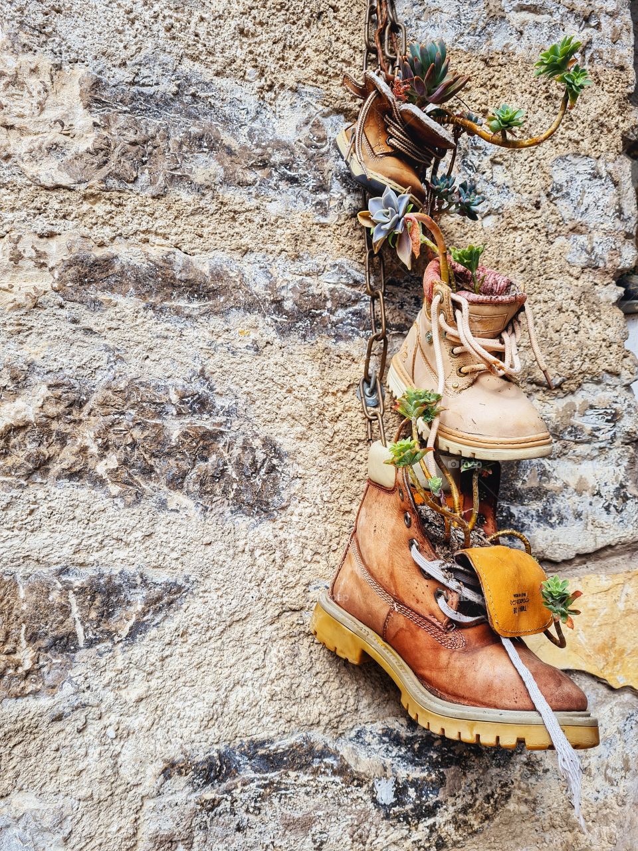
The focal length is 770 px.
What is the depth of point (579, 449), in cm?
83.5
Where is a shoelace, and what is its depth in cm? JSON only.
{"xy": [474, 595], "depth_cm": 66.4}
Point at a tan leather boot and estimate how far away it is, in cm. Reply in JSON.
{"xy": [439, 631], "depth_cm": 65.5}
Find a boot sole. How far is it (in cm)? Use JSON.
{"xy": [440, 709], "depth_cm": 63.6}
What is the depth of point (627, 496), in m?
0.836
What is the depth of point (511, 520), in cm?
81.7
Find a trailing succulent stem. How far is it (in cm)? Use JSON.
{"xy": [418, 455], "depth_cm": 65.1}
